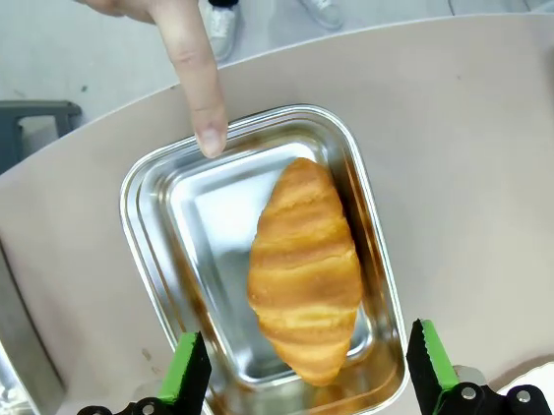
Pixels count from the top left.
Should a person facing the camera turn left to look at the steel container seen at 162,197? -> no
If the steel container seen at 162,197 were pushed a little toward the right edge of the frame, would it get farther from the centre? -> no
